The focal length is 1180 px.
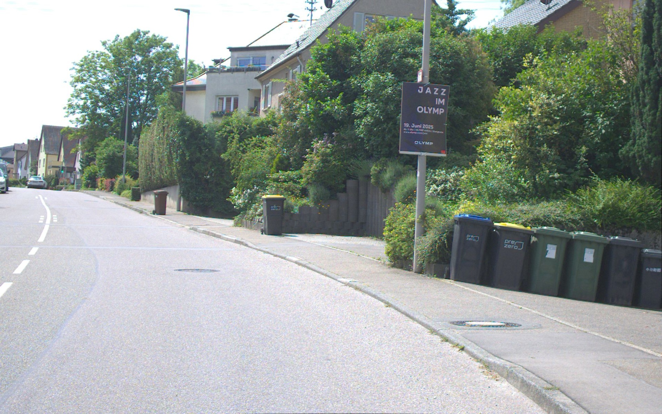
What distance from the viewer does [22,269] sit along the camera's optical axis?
825 inches

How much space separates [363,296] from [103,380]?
7.79 metres

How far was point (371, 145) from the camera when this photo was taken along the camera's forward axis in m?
33.4

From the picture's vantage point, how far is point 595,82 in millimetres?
21328

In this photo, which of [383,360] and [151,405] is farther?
[383,360]

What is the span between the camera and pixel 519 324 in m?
13.6

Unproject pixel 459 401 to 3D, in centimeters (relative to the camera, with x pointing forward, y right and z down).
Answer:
(882, 97, 147)

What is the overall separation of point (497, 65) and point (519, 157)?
544 inches

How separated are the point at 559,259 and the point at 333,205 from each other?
15409mm

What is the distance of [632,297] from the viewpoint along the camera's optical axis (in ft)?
61.1

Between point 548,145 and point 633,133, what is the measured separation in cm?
156

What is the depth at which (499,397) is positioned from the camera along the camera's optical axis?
8960 mm

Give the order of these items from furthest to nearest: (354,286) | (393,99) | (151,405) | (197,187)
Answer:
(197,187) > (393,99) > (354,286) > (151,405)

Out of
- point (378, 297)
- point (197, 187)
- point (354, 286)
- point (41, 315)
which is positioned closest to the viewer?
point (41, 315)

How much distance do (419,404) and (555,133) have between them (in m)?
12.5

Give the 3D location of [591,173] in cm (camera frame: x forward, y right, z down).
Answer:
(2077, 462, -52)

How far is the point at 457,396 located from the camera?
9.06 m

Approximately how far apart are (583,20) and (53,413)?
3747 centimetres

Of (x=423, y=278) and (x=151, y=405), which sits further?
(x=423, y=278)

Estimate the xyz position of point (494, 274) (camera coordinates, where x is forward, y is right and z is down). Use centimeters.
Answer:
(1934, 271, 116)

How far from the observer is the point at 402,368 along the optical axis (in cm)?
1037

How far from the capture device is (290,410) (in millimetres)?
8367

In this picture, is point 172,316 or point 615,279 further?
point 615,279
